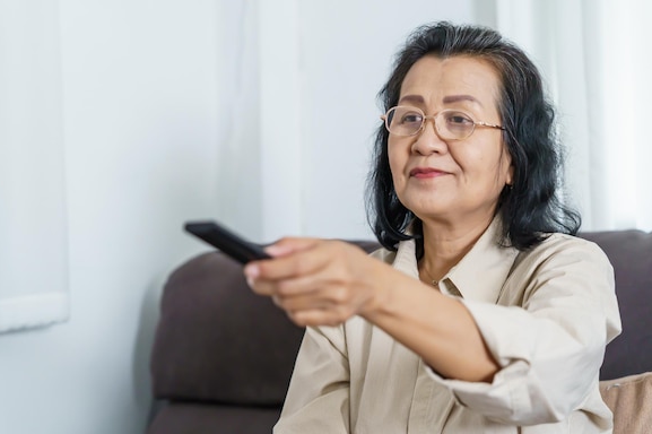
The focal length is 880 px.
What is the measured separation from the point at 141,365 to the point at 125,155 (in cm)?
54

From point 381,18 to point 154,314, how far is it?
954 mm

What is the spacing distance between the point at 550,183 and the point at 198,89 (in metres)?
1.23

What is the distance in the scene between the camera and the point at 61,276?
1816 millimetres

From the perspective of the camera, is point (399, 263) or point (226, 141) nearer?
point (399, 263)

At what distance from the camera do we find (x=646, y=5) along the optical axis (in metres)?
1.80

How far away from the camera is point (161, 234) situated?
2269 mm

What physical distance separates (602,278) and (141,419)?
4.70ft

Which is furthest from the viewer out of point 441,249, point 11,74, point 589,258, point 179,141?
point 179,141

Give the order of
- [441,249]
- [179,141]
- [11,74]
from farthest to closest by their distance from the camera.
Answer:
1. [179,141]
2. [11,74]
3. [441,249]

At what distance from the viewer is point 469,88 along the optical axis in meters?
1.34

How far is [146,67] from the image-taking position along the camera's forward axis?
2.20 metres

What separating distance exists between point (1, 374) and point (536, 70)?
1.22 m

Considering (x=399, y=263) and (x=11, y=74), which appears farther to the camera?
(x=11, y=74)

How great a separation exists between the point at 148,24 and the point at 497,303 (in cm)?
130

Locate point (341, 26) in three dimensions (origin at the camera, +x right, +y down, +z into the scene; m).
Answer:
(0.04, -0.49, 2.26)

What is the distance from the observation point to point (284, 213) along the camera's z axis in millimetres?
2288

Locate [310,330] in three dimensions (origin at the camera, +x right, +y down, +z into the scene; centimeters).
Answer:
(-3, 19, 143)

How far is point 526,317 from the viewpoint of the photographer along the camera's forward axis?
0.98 m

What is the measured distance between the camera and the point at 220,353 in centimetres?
189

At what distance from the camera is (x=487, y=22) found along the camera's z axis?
6.63ft

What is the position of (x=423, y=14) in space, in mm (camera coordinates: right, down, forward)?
(237, -494, 2137)
